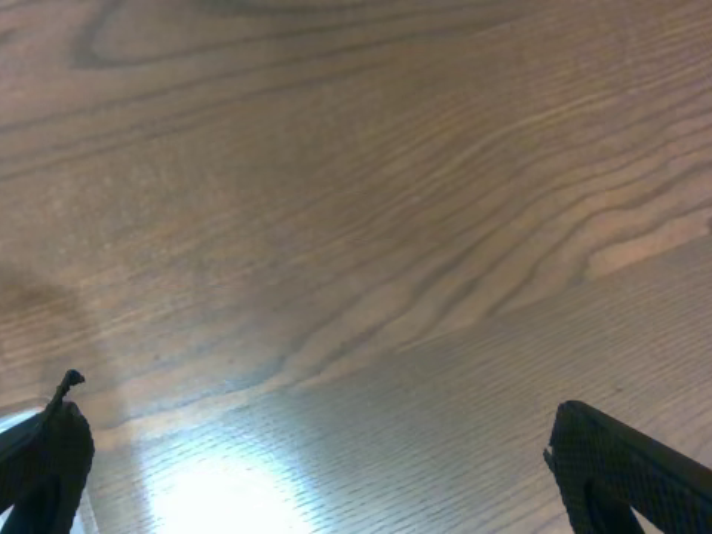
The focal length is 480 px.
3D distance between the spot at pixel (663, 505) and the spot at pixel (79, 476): 98 millimeters
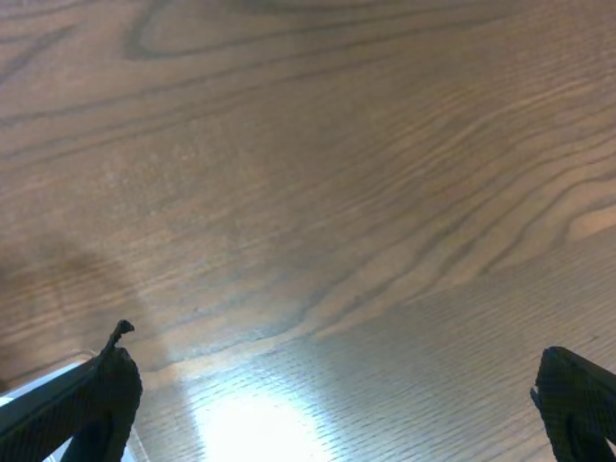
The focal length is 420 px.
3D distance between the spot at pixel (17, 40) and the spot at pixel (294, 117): 217 millimeters
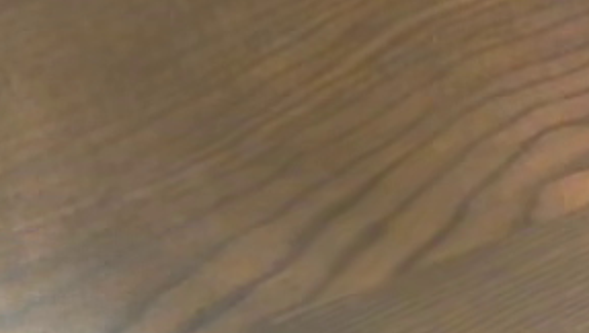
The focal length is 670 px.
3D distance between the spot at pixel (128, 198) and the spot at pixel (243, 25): 104 millimeters
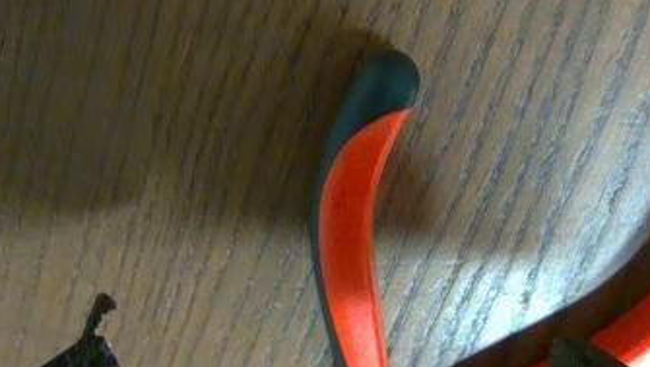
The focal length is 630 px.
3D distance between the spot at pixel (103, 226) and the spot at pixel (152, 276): 15 millimeters
